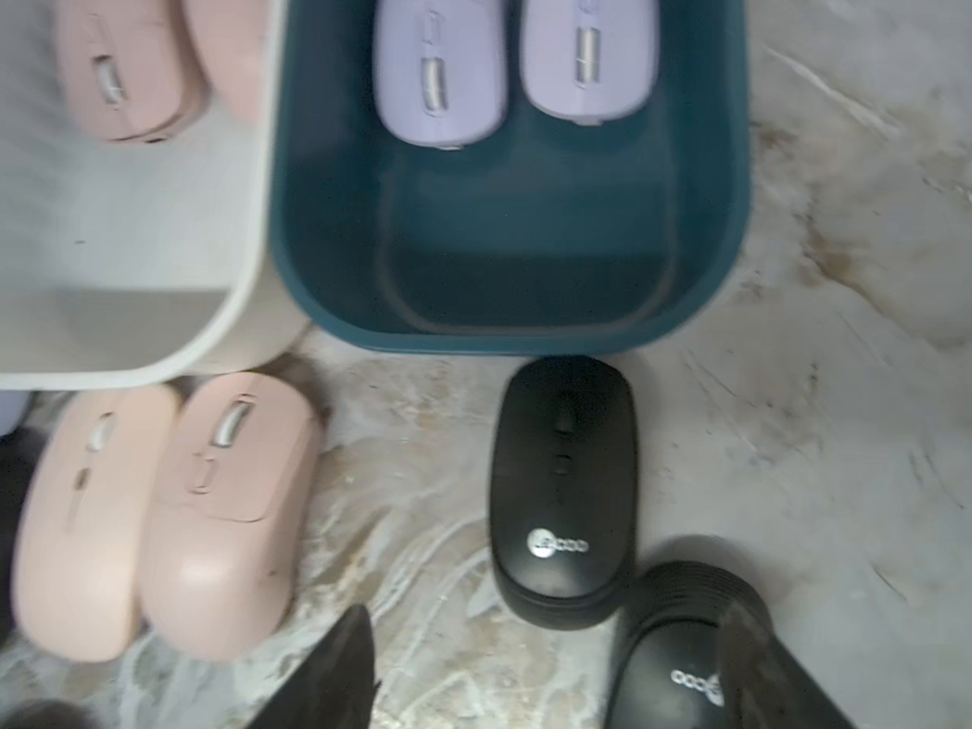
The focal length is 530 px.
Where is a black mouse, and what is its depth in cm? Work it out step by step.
Location: (562, 510)
Endpoints: (490, 489), (637, 495)
Apparent size = sqrt((637 - 490)^2 + (495 - 489)^2) = 147 px
Real size ≈ 5.5 cm
Distance = focal length * real size / apparent size = 530 * 5.5 / 147 = 19.8 cm
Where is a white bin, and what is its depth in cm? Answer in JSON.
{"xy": [64, 261], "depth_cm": 26.0}
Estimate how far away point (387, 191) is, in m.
0.246
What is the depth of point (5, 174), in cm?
24.1
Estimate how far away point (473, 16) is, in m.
0.225
